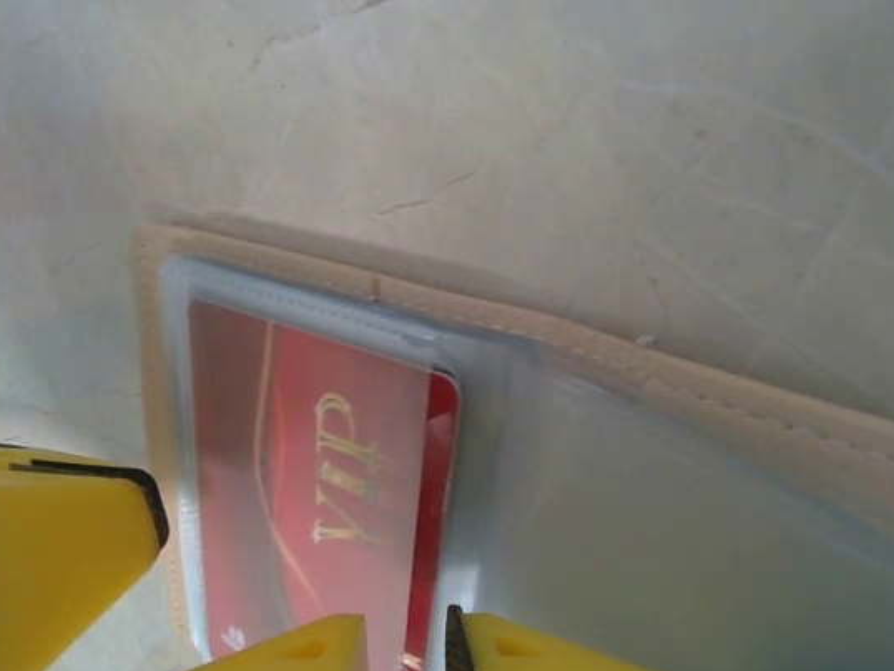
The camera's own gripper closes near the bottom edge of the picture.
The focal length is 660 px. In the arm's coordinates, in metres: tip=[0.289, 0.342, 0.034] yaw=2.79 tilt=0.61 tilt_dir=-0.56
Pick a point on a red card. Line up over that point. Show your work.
Red card: pixel (316, 482)
Going straight down, the gripper lands at: (478, 577)
Gap right in the picture ≈ -0.033 m
Gap up in the picture ≈ 0.009 m
Picture right, in the arm's axes = (cos(yaw), sin(yaw)) = (cos(2.79), sin(2.79)) = (-0.939, 0.344)
Picture up, in the arm's axes = (-sin(yaw), cos(yaw)) = (-0.344, -0.939)
Move = gap right × picture right + gap up × picture up = -0.033 × (-0.939, 0.344) + 0.009 × (-0.344, -0.939) = (0.028, -0.020) m
New position = tip + move = (0.289, 0.342) + (0.028, -0.020) = (0.317, 0.322) m
Length of the move = √(0.028² + (-0.020)²) = 0.034 m
Already lined up (within 0.02 m)? 0.034 ≥ 0.02, so no
